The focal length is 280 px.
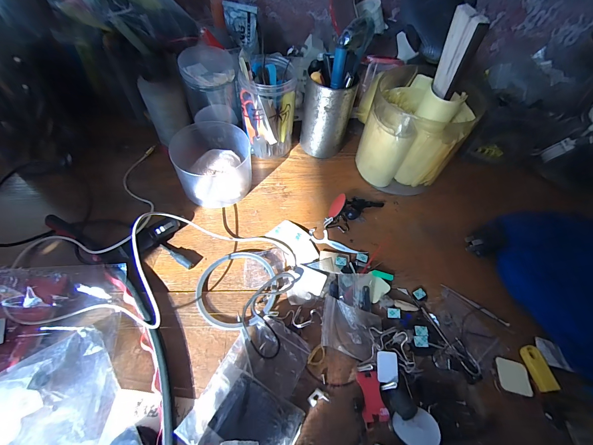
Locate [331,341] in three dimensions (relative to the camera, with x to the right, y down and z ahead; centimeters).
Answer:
(3.2, 11.1, 26.6)

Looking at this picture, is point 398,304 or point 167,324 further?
point 398,304

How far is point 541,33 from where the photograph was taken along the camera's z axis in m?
0.488

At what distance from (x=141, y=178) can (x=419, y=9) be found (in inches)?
16.04

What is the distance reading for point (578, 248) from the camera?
0.311 m

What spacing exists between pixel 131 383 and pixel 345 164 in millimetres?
369

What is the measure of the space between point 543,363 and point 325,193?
0.295 m

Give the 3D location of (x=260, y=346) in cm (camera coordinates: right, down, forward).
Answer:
(-3.5, 12.0, 27.5)

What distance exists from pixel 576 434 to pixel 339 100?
406 millimetres

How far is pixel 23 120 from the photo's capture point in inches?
13.46

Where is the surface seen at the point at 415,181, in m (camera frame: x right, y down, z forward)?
(0.171, -0.059, 0.408)

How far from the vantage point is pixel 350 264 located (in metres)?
0.330

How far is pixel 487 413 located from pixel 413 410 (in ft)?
0.251

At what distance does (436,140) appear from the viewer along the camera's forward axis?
347 millimetres

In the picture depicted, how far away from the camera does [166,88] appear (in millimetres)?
350

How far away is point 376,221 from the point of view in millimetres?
372

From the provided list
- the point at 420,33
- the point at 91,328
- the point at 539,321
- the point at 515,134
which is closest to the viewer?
the point at 91,328

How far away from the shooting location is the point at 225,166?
36.5 cm

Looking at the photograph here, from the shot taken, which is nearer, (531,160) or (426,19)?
(426,19)

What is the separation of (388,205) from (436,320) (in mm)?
159

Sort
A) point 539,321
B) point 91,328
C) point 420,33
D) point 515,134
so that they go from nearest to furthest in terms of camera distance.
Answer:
1. point 91,328
2. point 539,321
3. point 420,33
4. point 515,134

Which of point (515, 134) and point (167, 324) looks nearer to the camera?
point (167, 324)

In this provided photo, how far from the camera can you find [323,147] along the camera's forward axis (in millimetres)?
423
